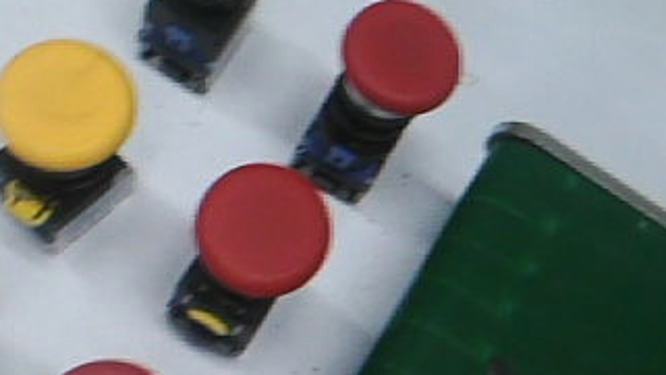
distance camera to the red button at (262, 218):
278mm.
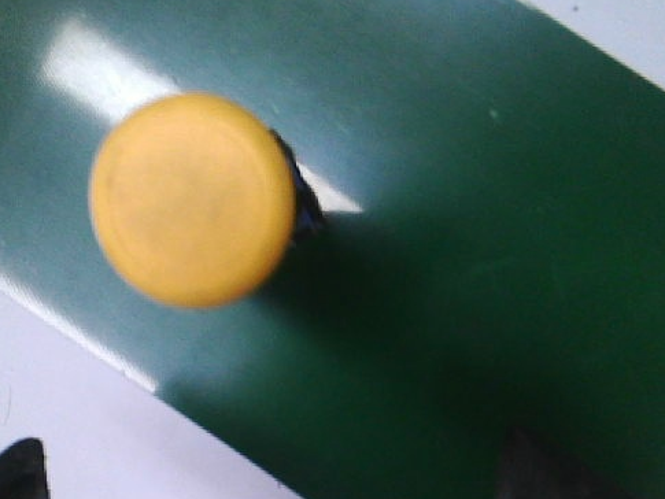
distance camera to the yellow button:
94mm.
